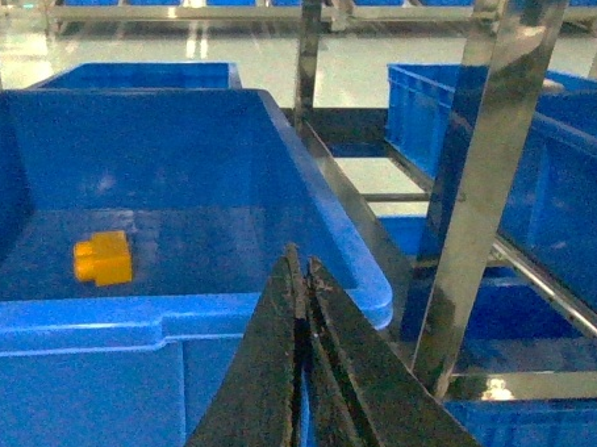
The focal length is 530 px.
The real width of the yellow block is roughly 60mm.
The camera is separated from the yellow block by 557mm.
